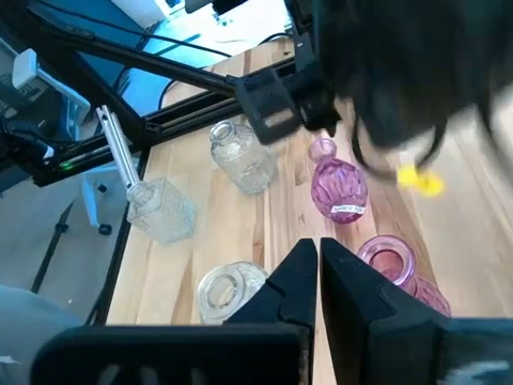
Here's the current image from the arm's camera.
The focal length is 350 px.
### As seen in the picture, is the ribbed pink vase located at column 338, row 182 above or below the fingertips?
Above.

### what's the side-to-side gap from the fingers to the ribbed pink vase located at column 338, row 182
Right 1.8 inches.

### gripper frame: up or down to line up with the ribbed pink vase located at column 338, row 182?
Down.

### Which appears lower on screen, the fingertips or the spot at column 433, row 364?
The spot at column 433, row 364.

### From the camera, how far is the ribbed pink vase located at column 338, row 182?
14.1 inches.

